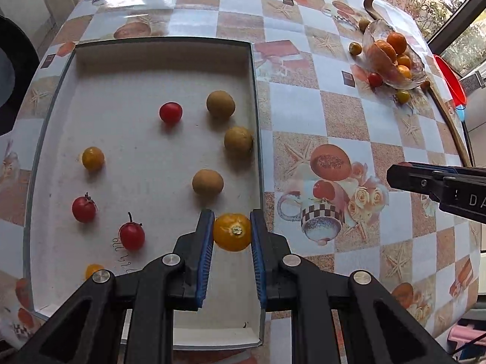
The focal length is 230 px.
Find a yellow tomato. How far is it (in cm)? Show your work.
Position in the image: (231, 227)
Edges: (232, 213), (232, 251)
Size in pixels = 251 - 213 = 38 px
True size ≈ 1.9 cm
Distance from the camera = focal length × true size / size in pixels = 230 × 1.9 / 38 = 11.5 cm
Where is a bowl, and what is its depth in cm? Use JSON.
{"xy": [376, 60], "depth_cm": 26.0}
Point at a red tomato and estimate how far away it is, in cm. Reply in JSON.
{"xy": [83, 207], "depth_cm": 16.2}
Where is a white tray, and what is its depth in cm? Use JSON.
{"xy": [112, 91], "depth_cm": 22.1}
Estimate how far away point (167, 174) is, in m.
0.200
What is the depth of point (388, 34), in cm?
29.0
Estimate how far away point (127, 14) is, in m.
0.267
